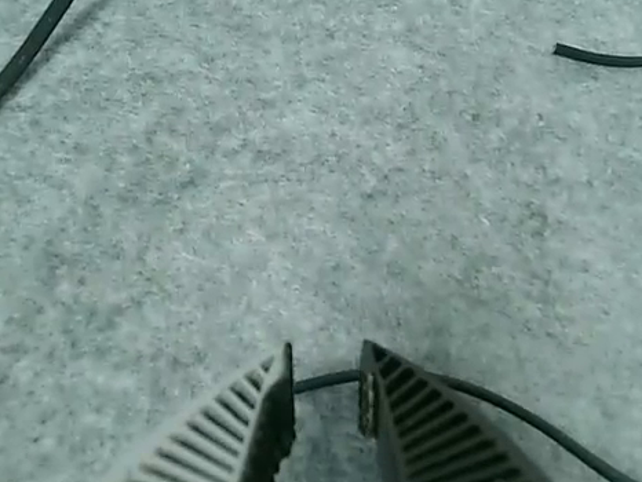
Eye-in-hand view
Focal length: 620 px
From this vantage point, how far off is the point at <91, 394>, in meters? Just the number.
0.164

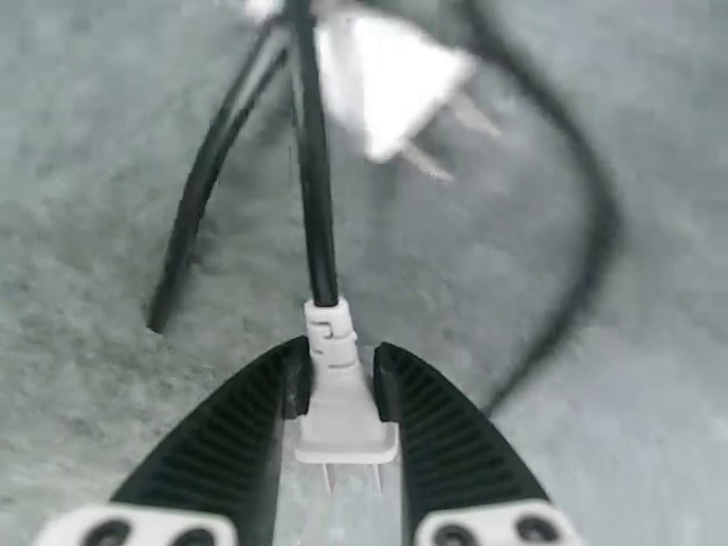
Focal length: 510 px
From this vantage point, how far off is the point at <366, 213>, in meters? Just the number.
0.123

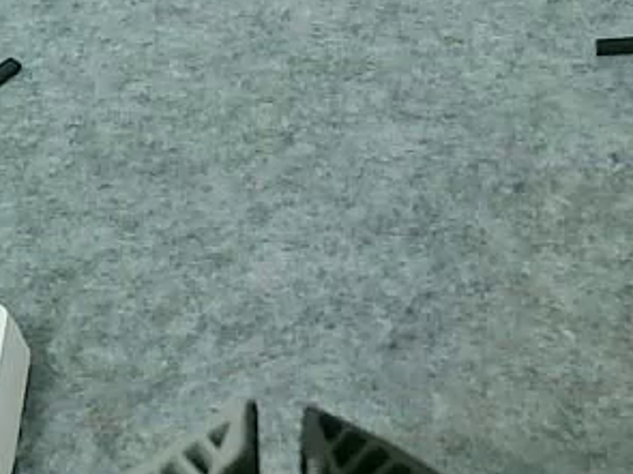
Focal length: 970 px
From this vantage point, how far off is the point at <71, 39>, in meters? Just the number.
0.295

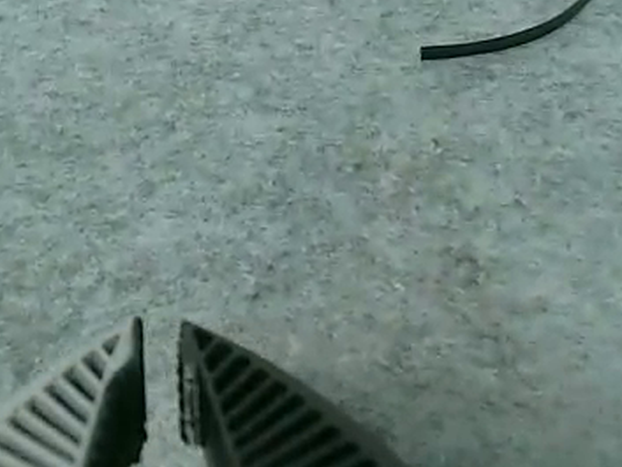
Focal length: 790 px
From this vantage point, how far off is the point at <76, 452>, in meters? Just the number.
0.094

